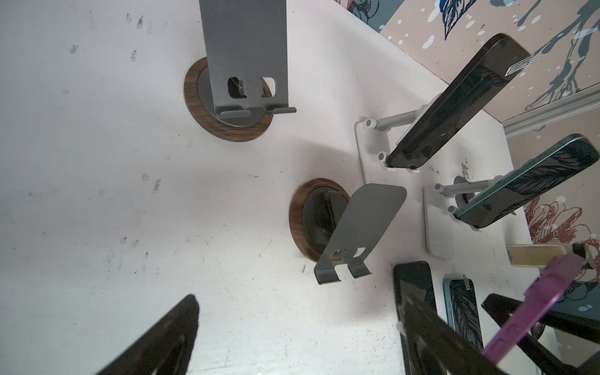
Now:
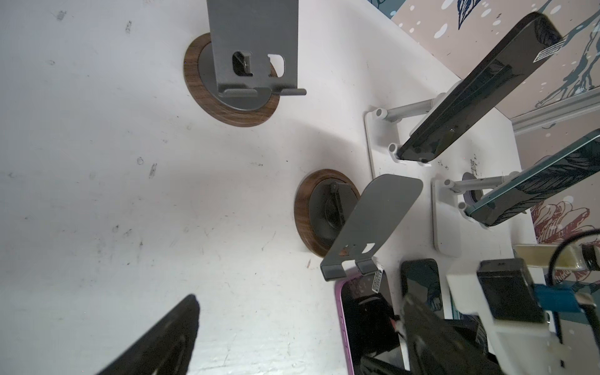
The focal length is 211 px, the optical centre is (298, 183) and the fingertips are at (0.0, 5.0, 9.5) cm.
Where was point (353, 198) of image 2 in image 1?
[344, 205]
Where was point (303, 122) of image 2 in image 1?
[296, 134]
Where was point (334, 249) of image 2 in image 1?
[326, 253]
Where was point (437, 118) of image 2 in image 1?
[421, 129]
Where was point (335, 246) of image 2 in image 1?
[327, 251]
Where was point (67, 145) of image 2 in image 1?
[79, 165]
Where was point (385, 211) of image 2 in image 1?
[372, 218]
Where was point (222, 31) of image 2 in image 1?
[219, 60]
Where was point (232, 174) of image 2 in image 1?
[229, 186]
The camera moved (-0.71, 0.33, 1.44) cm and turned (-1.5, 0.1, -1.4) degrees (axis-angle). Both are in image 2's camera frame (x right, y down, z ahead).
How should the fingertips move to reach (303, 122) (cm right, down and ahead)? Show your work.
Match in image 1: (296, 134)
Lens distortion: small
With the camera's turn undone = (296, 134) rotated by (1.5, -0.1, 1.4) degrees = (297, 128)
Parallax in x = 297 - 303 = -6 px, too small to triangulate
Estimated depth ≈ 24.7 cm
Right of the camera ≈ 0.6 cm
Down from the camera ≈ -6.7 cm
From the fingertips = (right, down, depth) - fingertips = (0.6, -6.7, 24.7) - (0.0, 5.0, 9.5) = (0.6, -11.7, 15.2) cm
Between the fingers? no
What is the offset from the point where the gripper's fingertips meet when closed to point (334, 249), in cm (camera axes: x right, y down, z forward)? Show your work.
Match in image 1: (326, 253)
Lens distortion: small
With the camera's turn undone = (326, 253) rotated by (1.5, -0.1, 1.4) degrees = (324, 248)
Parallax in x = 324 - 334 = -10 px
Pixels from centre = 324 - 298 = 26 px
Depth = (focal length × move right - pixels from centre × move ahead) / parallax = (211 × (-0.71) - 26 × 1.44) / (-10) = (-149.81 - 37.44) / (-10) = -187.25 / (-10) = 18.7 cm
Right of the camera ≈ 3.2 cm
Down from the camera ≈ 5.5 cm
From the fingertips = (right, down, depth) - fingertips = (3.2, 5.5, 18.7) - (0.0, 5.0, 9.5) = (3.2, 0.5, 9.2) cm
Between the fingers? no
